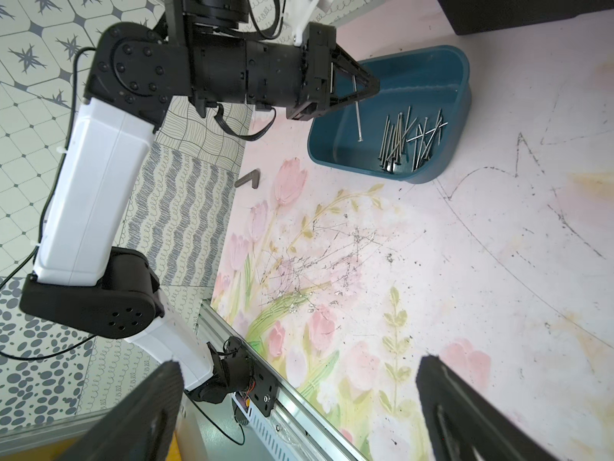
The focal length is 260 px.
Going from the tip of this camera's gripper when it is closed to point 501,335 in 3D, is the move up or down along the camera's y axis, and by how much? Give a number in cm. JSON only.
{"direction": "down", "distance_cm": 6.0}

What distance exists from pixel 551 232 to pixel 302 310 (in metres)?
0.38

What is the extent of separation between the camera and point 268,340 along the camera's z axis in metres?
0.57

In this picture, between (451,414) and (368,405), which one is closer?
(451,414)

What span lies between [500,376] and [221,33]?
0.44 metres

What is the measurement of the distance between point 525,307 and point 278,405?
1.452 ft

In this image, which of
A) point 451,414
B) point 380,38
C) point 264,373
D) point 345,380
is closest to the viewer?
point 451,414

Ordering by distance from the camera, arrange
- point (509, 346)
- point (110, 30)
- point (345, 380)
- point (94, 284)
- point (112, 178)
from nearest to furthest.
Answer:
point (110, 30), point (112, 178), point (94, 284), point (509, 346), point (345, 380)

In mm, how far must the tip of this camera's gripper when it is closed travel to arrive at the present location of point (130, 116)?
238

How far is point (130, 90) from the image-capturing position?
205 millimetres

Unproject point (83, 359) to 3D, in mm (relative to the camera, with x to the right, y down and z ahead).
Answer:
(-557, 297, 624)

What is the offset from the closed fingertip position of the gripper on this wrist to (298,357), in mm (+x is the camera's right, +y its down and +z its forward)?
(-14, 176, 402)

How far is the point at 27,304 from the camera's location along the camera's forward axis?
0.23 metres

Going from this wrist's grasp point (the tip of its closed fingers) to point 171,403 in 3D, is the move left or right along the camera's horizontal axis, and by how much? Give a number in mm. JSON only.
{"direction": "left", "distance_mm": 44}

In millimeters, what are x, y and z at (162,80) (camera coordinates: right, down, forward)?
(-123, -119, 211)

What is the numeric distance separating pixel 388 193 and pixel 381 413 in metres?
0.30

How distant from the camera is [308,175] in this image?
0.56 m

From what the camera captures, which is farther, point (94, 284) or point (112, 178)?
point (94, 284)

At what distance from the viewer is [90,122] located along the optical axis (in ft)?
0.67

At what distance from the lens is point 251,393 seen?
1.822ft

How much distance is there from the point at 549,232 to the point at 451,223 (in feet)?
0.30

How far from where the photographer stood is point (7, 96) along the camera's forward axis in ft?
1.55

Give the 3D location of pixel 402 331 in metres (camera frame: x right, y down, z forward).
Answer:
(0.133, 0.132, 0.371)

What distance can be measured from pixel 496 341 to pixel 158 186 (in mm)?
752

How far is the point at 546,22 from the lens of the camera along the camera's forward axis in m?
0.31

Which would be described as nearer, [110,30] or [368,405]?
[110,30]

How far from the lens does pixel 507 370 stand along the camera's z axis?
0.29 meters
